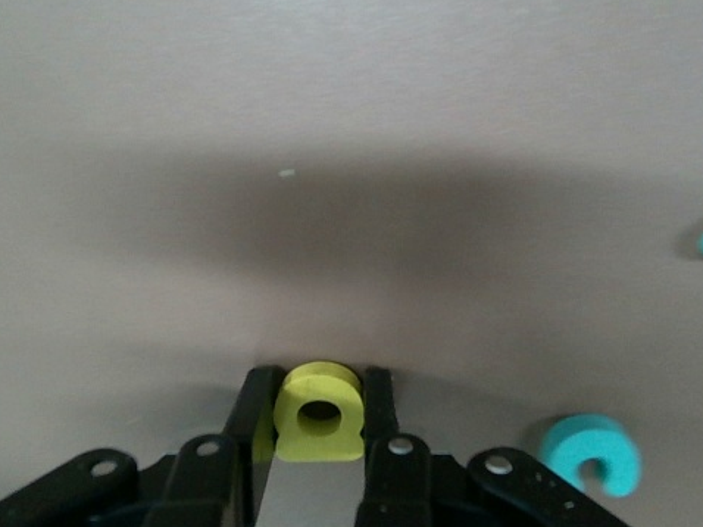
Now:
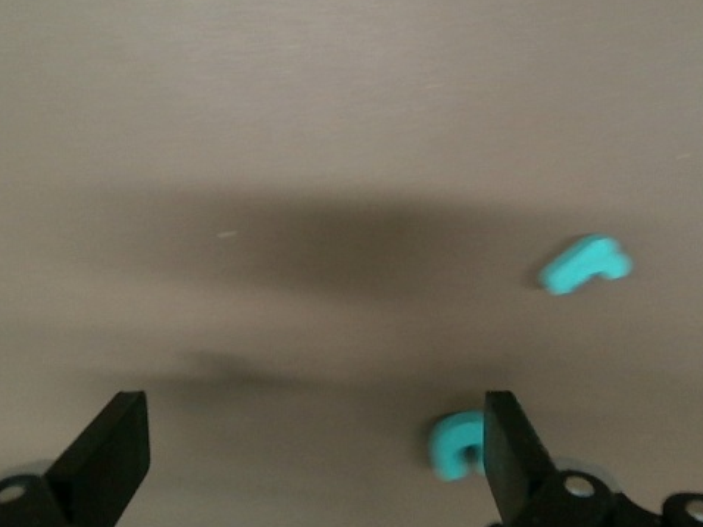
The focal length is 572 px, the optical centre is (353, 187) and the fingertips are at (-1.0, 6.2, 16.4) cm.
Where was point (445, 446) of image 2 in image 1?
[562, 457]
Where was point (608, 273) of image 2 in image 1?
out of view
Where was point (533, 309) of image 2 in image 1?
[688, 287]
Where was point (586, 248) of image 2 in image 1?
out of view
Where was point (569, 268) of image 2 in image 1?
out of view
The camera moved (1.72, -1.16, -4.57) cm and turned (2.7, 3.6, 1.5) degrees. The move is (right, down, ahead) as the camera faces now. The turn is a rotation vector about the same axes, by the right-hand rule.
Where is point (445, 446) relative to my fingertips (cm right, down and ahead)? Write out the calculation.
Match in image 1: (562, 457)
Lens distortion: small
With the camera's turn undone = (562, 457) rotated by (-2.7, -3.6, -1.5) degrees = (534, 479)
Disparity in x = 534 - 445 = 89 px
Pixels from centre = 534 - 353 = 181 px
Depth = (focal length × move right - pixels from centre × move ahead) / disparity = (572 × 1.72 - 181 × (-4.57)) / 89 = (983.84 - (-827.17)) / 89 = 1811.01 / 89 = 20.3 cm
Right of the camera = (x - centre x) × depth / focal length = (445 - 353) × 20.3 / 572 = 3.3 cm
Down from the camera = (y - centre y) × depth / focal length = (446 - 187) × 20.3 / 572 = 9.2 cm
Offset = (right, down, depth) - fingertips = (3.3, 9.2, 20.3) - (-1.0, 6.2, 16.4) = (4.3, 3.0, 3.9) cm
Would closing now pinch that exact spot? no
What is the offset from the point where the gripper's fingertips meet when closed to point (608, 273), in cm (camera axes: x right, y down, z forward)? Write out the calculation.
Match in image 1: out of view, so can't triangulate
Depth by eye ≈ 19.3 cm
Right of the camera = (x - centre x) × depth / focal length = (608 - 353) × 19.3 / 572 = 8.6 cm
Down from the camera = (y - centre y) × depth / focal length = (273 - 187) × 19.3 / 572 = 2.9 cm
Offset = (right, down, depth) - fingertips = (8.6, 2.9, 19.3) - (-1.0, 6.2, 16.4) = (9.6, -3.3, 2.9) cm
Would closing now pinch that exact spot? no
